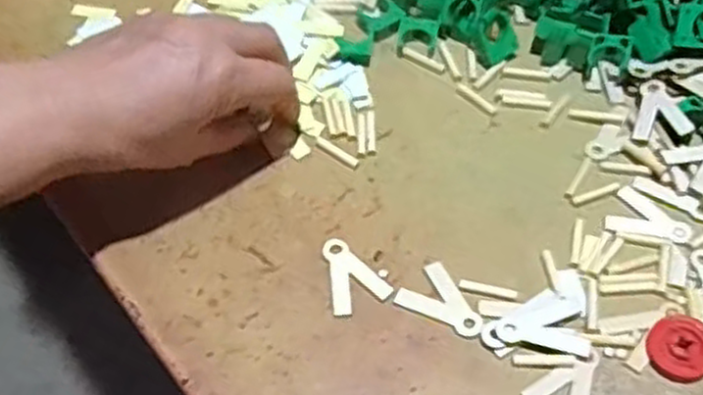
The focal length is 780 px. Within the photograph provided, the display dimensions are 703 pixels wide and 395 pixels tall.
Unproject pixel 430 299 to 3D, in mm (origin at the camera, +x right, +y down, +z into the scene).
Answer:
(41, 53, 393)

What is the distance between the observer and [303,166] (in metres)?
0.45

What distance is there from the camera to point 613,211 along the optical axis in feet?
1.39

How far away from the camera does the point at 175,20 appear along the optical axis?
0.39m

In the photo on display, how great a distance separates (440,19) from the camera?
0.50 m

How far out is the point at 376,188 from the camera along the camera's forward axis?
1.433 feet

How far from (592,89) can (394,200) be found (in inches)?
5.74

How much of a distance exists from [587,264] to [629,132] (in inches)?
3.76

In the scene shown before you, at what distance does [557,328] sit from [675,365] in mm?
58

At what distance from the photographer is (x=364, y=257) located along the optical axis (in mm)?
409

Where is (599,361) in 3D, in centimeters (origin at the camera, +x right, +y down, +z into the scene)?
(12.1, 8.0, 37.1)

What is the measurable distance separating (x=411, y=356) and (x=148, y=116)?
16.7cm

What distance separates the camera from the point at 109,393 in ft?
3.55

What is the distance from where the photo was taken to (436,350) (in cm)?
37.7

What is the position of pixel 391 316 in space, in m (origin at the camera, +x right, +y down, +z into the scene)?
(0.021, 0.061, 0.389)

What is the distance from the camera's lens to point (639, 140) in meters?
0.45

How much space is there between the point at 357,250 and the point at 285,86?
0.309 ft

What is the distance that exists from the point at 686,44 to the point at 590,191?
114 mm
